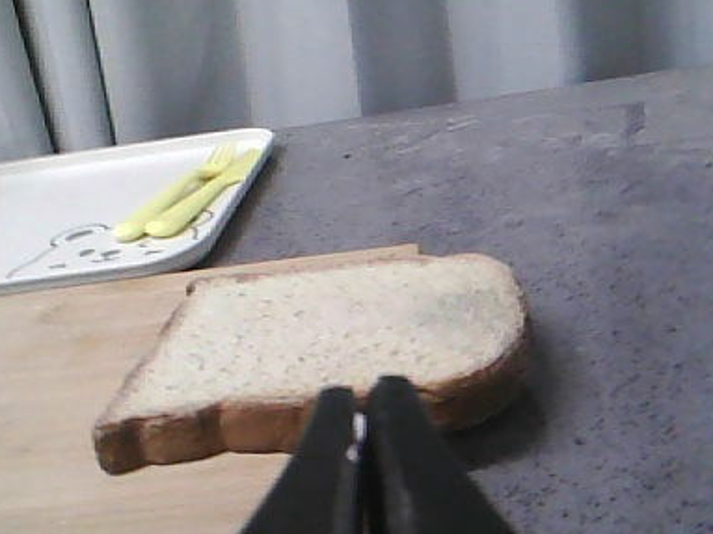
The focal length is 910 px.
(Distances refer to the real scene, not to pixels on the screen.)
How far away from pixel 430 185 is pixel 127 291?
0.677 ft

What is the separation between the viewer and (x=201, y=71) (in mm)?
807

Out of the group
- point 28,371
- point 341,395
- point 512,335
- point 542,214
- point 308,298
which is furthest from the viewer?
point 542,214

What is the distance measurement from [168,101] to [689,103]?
0.429 metres

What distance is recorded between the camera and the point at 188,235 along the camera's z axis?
1.787 feet

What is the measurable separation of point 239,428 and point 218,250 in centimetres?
23.9

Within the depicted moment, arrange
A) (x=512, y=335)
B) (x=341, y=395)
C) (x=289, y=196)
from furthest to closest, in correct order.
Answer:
(x=289, y=196) → (x=512, y=335) → (x=341, y=395)

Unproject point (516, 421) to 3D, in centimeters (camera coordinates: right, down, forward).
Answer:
(5.4, 5.2, 31.5)

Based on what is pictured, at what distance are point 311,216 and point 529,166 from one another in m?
0.137

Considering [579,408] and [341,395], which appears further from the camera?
[579,408]

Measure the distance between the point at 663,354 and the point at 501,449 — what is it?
0.077 meters

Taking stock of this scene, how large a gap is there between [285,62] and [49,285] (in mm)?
365

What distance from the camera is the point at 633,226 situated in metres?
0.446

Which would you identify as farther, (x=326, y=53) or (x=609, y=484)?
(x=326, y=53)

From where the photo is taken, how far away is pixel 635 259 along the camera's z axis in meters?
0.413

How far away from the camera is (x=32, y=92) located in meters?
0.786

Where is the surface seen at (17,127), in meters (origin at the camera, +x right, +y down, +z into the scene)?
(-0.292, -0.120, 0.787)

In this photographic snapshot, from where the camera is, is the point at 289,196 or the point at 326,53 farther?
the point at 326,53

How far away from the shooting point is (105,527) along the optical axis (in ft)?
0.908

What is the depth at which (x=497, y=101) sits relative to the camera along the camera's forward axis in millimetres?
725

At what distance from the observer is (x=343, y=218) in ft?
1.754

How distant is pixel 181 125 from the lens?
2.657 ft

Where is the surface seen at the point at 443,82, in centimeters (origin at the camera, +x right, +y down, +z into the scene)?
(7.8, -16.5, 81.0)
